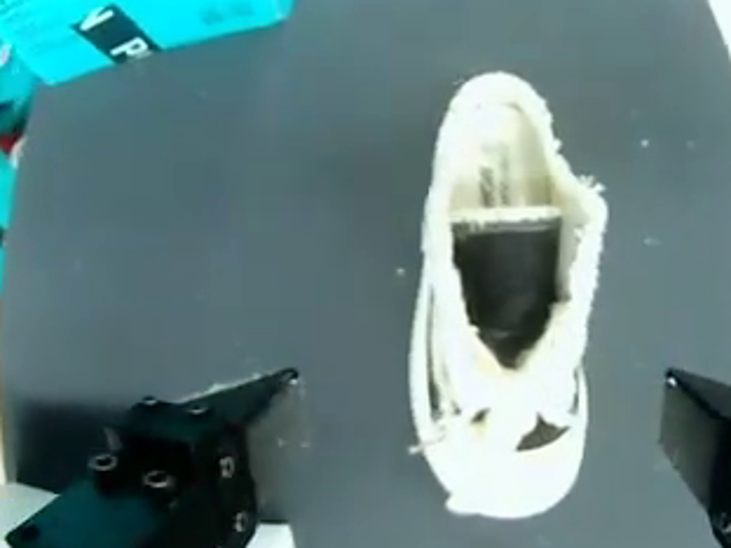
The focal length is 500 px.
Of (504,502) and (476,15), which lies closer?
(504,502)

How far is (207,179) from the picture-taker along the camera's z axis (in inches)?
13.99

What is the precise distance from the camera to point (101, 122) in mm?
384

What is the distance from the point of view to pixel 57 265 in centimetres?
36.6

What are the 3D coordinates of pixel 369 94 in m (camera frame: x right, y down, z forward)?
(0.000, -0.130, 0.347)

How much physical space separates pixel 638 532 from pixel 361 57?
39.8 cm

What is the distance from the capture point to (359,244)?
0.328 meters

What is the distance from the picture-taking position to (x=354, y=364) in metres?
0.315

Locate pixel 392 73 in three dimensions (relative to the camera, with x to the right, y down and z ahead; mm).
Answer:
(16, -148, 348)

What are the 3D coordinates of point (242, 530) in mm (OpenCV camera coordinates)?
(-24, 45, 78)

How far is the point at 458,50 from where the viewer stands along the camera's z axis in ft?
1.128

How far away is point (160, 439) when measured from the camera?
0.246 ft

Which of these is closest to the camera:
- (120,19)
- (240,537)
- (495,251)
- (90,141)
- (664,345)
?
(240,537)

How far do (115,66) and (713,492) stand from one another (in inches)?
19.63

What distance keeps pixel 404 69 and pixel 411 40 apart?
1.07 inches

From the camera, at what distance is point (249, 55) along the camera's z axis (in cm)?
37.1

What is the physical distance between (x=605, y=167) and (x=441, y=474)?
0.231 m

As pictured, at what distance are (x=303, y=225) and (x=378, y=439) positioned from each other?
0.486 feet

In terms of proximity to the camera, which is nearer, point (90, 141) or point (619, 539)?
point (619, 539)

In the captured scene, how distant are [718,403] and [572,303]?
0.139m

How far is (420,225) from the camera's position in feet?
1.063

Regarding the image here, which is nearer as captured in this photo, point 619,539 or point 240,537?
point 240,537

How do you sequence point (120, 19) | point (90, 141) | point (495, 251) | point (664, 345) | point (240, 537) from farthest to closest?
point (90, 141) → point (120, 19) → point (664, 345) → point (495, 251) → point (240, 537)
